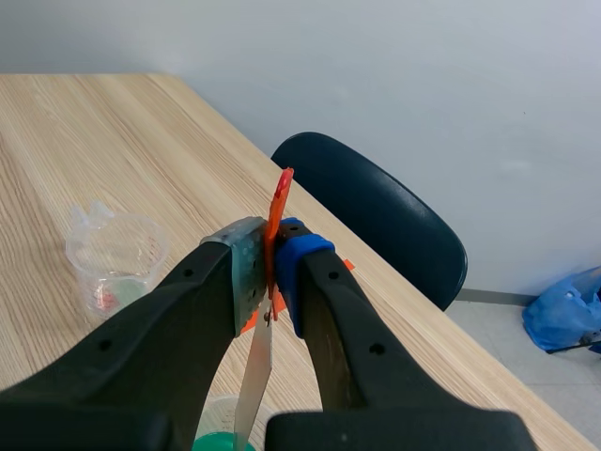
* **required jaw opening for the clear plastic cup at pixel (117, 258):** 87 millimeters
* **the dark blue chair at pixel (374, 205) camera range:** 674 millimeters
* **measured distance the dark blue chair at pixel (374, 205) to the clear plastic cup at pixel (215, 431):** 453 millimeters
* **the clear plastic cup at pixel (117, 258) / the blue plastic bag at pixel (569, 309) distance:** 1850 millimeters
